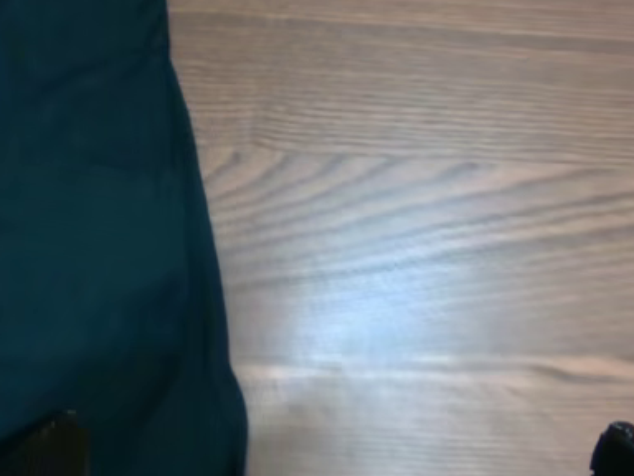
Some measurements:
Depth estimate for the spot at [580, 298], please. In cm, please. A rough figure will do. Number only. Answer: 32
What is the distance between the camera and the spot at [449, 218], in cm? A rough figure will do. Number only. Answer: 32
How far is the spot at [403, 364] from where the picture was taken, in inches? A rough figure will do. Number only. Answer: 12
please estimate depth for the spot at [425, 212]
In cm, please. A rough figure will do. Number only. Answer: 32
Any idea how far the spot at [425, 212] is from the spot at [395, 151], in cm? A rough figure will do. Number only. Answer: 4
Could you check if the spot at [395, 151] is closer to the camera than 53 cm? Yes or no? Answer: Yes
